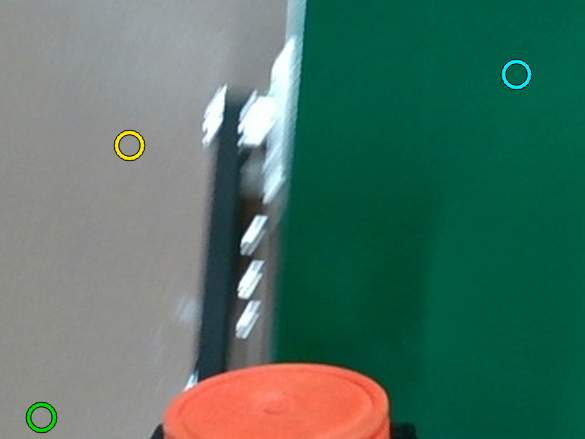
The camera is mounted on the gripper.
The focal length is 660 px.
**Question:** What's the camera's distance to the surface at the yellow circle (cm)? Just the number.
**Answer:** 27.6

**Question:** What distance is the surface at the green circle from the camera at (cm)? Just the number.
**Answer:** 29.0

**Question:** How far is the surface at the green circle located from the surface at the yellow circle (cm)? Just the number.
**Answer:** 12.4

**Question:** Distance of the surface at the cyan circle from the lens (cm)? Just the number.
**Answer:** 20.5

